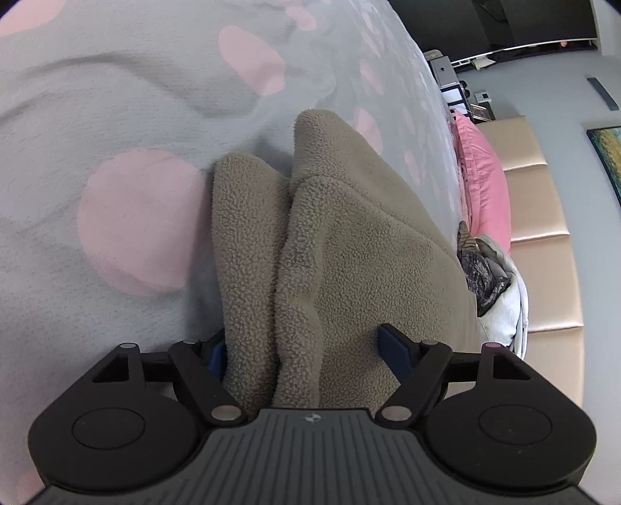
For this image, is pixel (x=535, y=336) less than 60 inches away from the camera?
yes
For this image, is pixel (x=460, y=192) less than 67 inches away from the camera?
yes
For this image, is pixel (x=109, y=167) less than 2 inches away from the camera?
no
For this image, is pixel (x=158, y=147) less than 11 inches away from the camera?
yes
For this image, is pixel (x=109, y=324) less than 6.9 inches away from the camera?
yes
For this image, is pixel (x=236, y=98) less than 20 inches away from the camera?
yes
